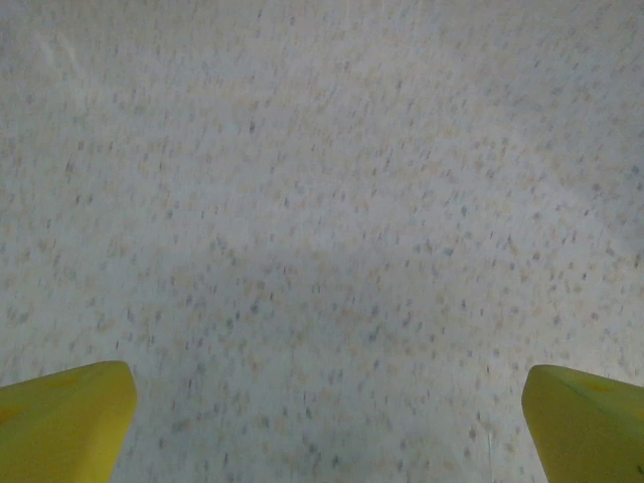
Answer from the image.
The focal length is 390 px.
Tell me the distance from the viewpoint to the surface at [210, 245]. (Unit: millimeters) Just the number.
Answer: 192
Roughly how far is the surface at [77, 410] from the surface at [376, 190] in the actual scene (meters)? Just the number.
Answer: 0.163
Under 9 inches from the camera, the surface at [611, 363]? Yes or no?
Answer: yes
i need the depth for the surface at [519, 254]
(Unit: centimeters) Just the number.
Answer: 18.6
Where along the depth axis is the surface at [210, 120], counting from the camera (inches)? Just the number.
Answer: 9.2
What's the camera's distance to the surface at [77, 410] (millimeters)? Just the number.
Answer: 74
